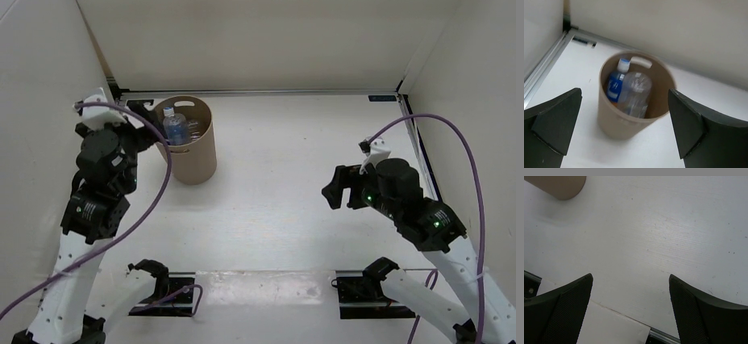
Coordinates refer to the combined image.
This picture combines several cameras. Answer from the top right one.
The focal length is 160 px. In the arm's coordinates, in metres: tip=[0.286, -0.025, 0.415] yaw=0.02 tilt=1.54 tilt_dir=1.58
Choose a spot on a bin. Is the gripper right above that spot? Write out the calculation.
Bin: pixel (625, 126)
Spot straight below the gripper: (591, 160)
Error right in the image ≈ 0.063 m
Error up in the image ≈ 0.056 m
Image right, in the arm's axes = (cos(yaw), sin(yaw)) = (cos(0.02), sin(0.02)) = (1.000, 0.020)
Image up, in the arm's axes = (-sin(yaw), cos(yaw)) = (-0.020, 1.000)
Move = error right * image right + error up * image up = 0.063 * (1.000, 0.020) + 0.056 * (-0.020, 1.000) = (0.062, 0.057) m
New position = tip + move = (0.286, -0.025) + (0.062, 0.057) = (0.348, 0.032) m
Length of the move = sqrt(0.062^2 + 0.057^2) = 0.084 m
Lined up (within 0.02 m)? 0.084 >= 0.02, so no
